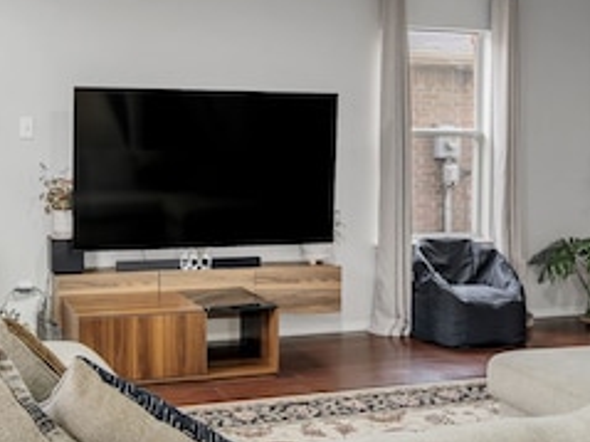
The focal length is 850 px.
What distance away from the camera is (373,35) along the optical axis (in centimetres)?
568

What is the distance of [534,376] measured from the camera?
3.17 metres

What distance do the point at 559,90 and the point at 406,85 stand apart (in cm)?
134

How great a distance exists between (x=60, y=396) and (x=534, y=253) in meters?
5.31

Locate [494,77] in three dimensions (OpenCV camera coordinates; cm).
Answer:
(135, -100, 605)

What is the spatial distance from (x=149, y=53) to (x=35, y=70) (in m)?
0.70

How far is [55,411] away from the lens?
4.77ft

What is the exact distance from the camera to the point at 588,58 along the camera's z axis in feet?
21.0

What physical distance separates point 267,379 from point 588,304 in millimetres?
2857

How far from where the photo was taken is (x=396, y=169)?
5.63 m

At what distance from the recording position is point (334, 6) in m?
5.55

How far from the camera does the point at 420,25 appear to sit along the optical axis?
5857 millimetres

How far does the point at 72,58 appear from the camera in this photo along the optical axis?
15.9 ft

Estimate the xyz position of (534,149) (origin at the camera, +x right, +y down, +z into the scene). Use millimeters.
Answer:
(1651, -521, 6267)

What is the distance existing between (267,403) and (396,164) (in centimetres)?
207

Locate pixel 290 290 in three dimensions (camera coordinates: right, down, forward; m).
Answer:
(-0.04, 0.39, 5.01)

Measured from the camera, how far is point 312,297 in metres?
5.07
